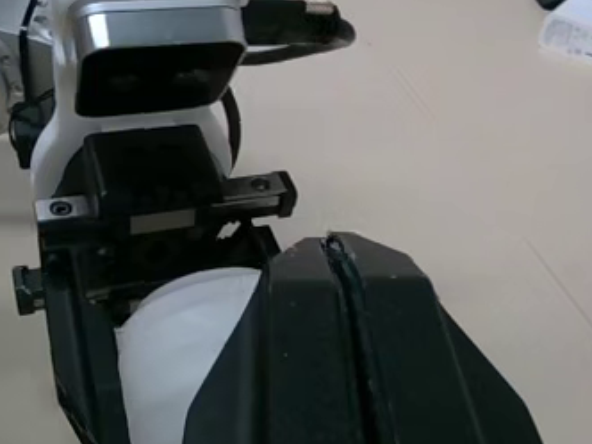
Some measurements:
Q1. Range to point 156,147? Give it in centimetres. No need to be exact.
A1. Approximately 19 centimeters

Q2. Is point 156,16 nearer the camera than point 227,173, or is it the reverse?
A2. Point 156,16

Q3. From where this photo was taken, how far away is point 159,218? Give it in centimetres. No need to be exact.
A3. Approximately 18 centimeters

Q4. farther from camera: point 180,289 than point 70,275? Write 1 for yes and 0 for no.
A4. 0

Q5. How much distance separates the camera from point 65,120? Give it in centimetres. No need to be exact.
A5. Approximately 19 centimeters

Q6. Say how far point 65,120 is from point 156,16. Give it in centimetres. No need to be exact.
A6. Approximately 5 centimeters

